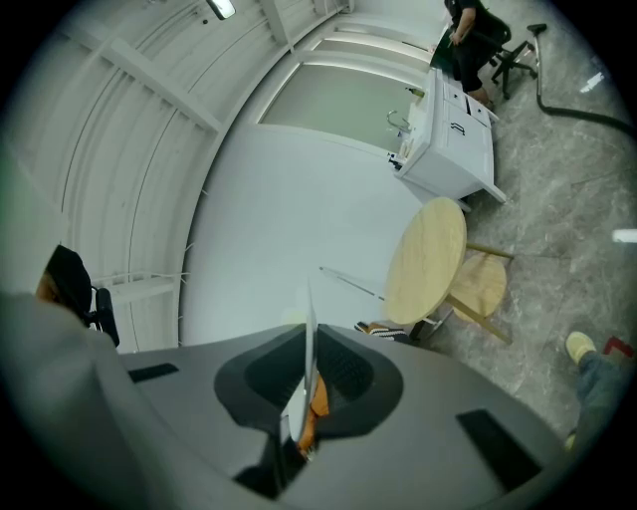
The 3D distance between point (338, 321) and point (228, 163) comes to two hundred four centimetres.
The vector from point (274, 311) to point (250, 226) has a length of eighty-seven centimetres.
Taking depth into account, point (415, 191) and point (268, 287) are one hundred sixty-three centimetres apart.
